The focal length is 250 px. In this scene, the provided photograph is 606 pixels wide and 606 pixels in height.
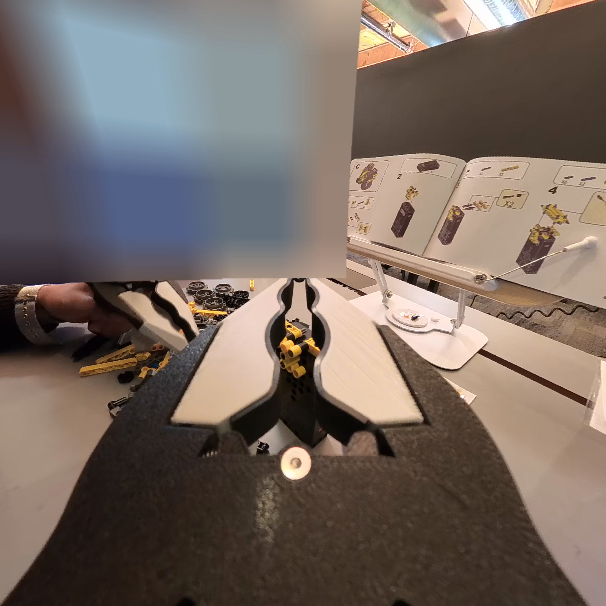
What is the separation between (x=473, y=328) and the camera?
463 mm

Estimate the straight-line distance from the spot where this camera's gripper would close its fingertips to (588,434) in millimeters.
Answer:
374

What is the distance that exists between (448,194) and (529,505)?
326 mm

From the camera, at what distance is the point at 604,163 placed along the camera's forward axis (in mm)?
240

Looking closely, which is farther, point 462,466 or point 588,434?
point 588,434

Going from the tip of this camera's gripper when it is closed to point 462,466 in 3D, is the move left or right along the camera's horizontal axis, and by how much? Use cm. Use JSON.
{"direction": "right", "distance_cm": 3.5}

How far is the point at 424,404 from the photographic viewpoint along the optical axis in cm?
6.8

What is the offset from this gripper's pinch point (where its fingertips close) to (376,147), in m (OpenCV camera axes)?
(0.117, -0.232, 0.250)

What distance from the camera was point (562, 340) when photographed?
1905 mm

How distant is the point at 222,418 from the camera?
6.4cm

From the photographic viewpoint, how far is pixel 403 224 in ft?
1.139

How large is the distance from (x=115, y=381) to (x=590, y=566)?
437 mm

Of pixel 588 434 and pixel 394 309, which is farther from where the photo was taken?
pixel 394 309

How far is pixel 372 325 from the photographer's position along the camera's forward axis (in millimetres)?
97

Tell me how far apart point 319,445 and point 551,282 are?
0.281 m

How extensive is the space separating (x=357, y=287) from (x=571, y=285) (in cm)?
38.0

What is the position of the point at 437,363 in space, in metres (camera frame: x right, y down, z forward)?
(0.193, 0.087, 0.364)

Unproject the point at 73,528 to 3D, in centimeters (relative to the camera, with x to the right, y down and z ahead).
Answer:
(-4.1, 4.1, 4.6)

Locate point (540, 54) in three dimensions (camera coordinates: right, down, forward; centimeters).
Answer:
(26.0, -27.3, 27.8)

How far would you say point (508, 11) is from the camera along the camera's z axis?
2.740 meters

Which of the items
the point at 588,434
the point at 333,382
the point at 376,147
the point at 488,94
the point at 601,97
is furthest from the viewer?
the point at 376,147

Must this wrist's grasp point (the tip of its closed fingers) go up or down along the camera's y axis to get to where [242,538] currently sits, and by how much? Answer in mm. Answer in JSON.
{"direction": "down", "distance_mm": 54}

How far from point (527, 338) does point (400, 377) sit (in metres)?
0.536

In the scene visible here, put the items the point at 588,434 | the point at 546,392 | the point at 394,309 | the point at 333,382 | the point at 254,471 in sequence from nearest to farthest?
the point at 254,471
the point at 333,382
the point at 588,434
the point at 546,392
the point at 394,309

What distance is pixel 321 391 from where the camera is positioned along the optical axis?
0.236 feet

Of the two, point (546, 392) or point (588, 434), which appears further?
point (546, 392)

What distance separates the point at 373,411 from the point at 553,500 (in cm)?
28.1
